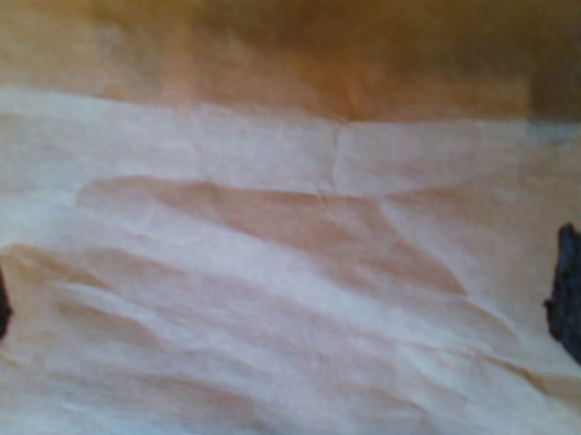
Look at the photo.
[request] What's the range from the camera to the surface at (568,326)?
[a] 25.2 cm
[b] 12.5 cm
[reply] b
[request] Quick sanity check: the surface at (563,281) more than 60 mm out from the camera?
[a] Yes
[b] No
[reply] a
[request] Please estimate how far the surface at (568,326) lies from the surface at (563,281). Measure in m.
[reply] 0.010 m
